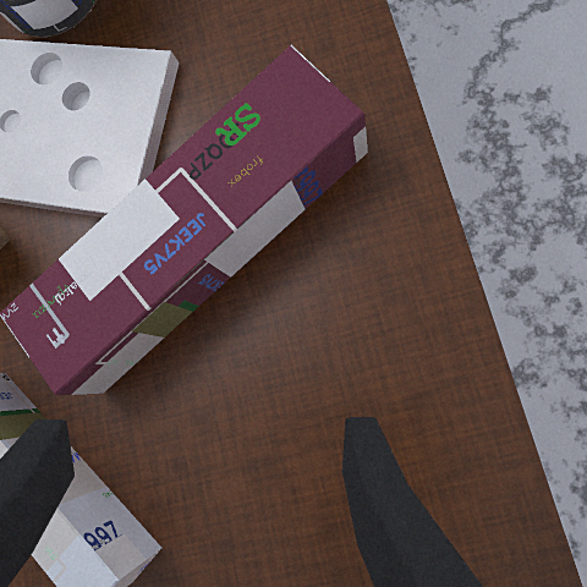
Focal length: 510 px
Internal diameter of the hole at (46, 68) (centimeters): 2.0 cm
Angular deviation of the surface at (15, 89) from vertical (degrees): 90°
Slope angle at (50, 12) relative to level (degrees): 90°
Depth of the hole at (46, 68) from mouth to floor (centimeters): 0.7 cm
